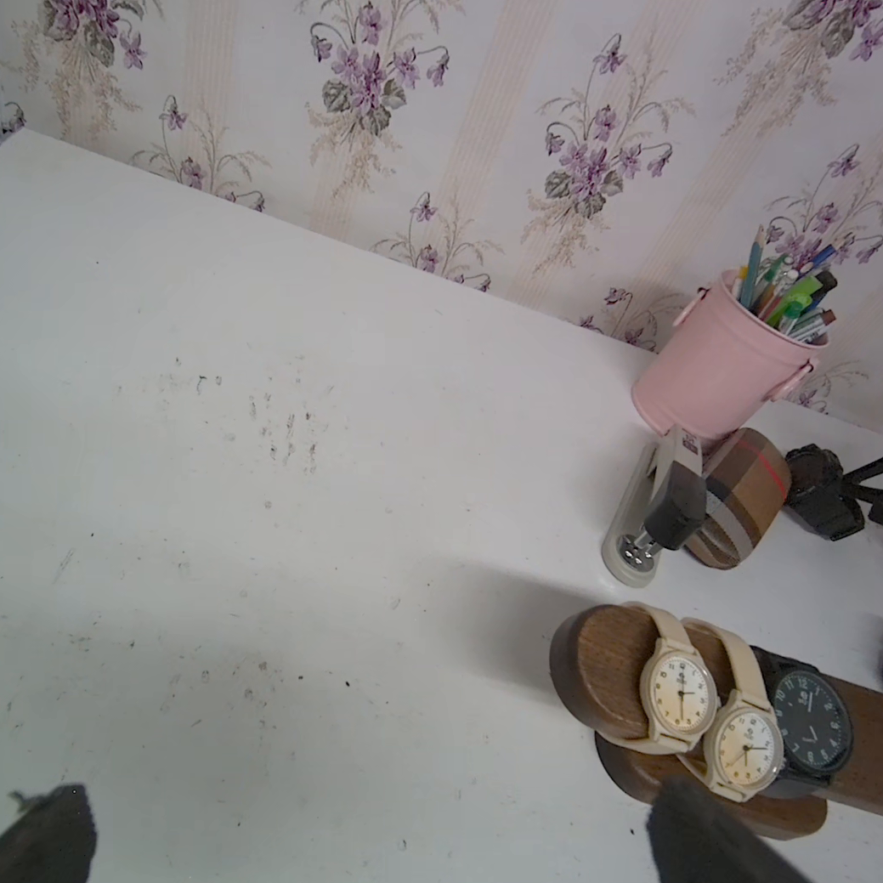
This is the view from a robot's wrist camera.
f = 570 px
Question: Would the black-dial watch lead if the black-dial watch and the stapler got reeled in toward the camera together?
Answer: Yes

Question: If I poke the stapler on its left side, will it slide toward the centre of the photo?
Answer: No

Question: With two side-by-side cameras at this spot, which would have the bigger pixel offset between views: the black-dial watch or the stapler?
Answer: The black-dial watch

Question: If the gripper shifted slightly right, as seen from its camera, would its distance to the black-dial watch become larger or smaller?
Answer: Smaller

